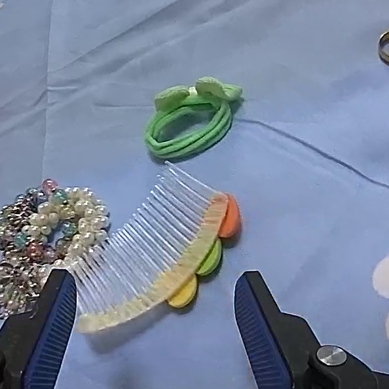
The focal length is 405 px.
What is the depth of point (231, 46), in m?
0.234
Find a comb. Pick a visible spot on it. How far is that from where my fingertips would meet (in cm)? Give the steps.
Where the fingertips would meet: pixel (154, 286), depth ~ 12.9 cm
Comb: pixel (149, 269), depth ~ 18.0 cm
Forward = object depth - fingertip depth = 18.0 - 12.9 = 5.1 cm
Right of the fingertips ~ -0.2 cm
Down from the fingertips ~ 0.6 cm
Straight-line distance = sqrt(forward**2 + right**2 + down**2) = sqrt(5.1**2 + (-0.2)**2 + 0.6**2) = 5.1 cm
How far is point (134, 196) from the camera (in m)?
0.209
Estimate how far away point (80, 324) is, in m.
0.172
